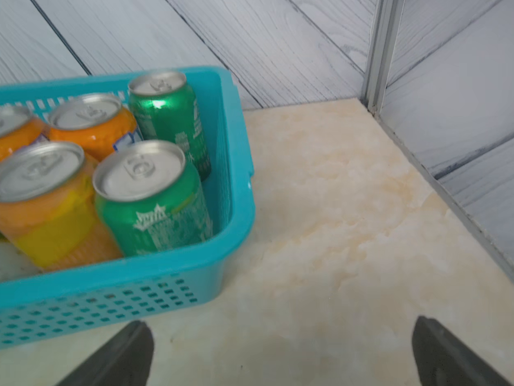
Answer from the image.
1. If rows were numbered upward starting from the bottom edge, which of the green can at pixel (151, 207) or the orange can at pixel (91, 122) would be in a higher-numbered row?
the orange can
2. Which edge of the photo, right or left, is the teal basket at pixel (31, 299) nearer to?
left
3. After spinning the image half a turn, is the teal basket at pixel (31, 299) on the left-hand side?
no
